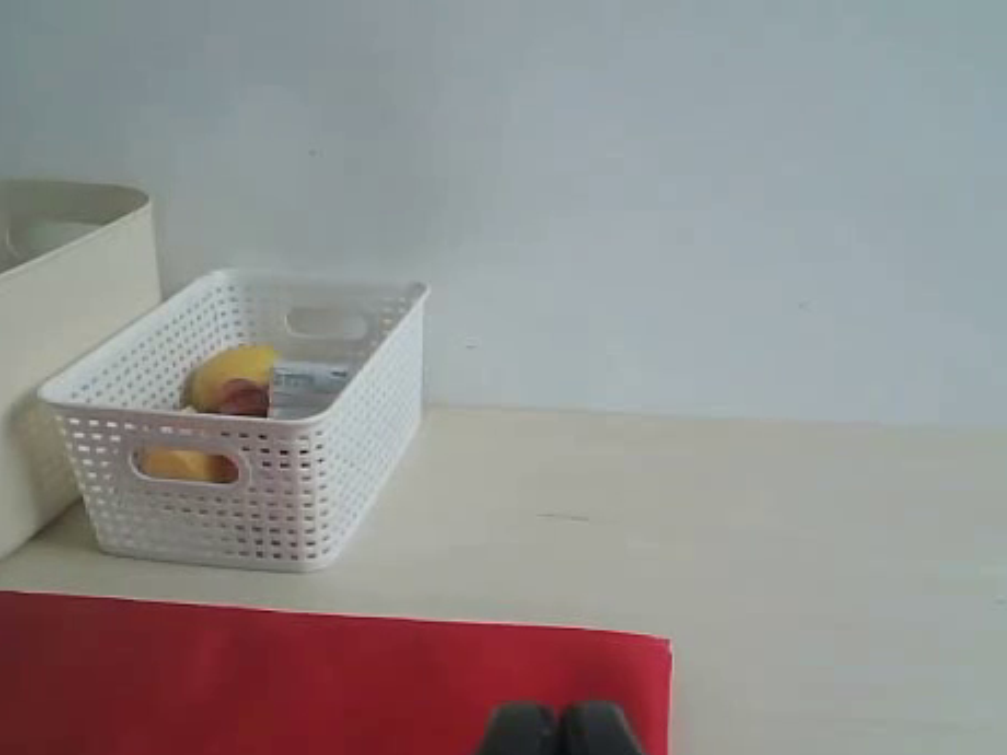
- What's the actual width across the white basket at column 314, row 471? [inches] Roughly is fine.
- 8 inches
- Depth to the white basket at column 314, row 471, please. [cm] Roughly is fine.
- 52 centimeters
